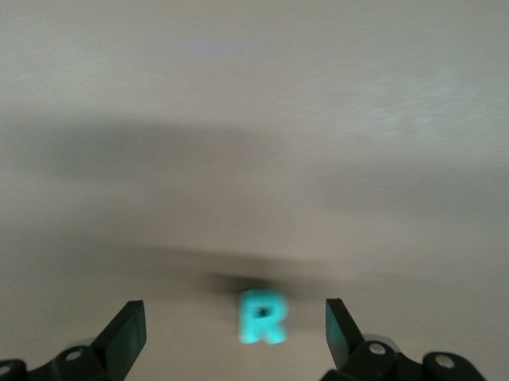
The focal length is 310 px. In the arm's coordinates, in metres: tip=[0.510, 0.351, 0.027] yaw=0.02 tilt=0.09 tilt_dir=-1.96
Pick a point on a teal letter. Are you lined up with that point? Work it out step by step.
Teal letter: pixel (264, 309)
Going straight down, the gripper lands at: (240, 275)
Error right in the picture ≈ 0.015 m
Error up in the picture ≈ -0.021 m
Picture right, in the arm's axes = (cos(yaw), sin(yaw)) = (cos(0.02), sin(0.02)) = (1.000, 0.020)
Picture up, in the arm's axes = (-sin(yaw), cos(yaw)) = (-0.020, 1.000)
Move = error right * picture right + error up * picture up = 0.015 * (1.000, 0.020) + (-0.021) * (-0.020, 1.000) = (0.015, -0.021) m
Target = tip + move = (0.510, 0.351) + (0.015, -0.021) = (0.525, 0.330) m
Distance to move = sqrt(0.015^2 + (-0.021)^2) = 0.026 m
Lined up (within 0.02 m)? 0.026 >= 0.02, so no
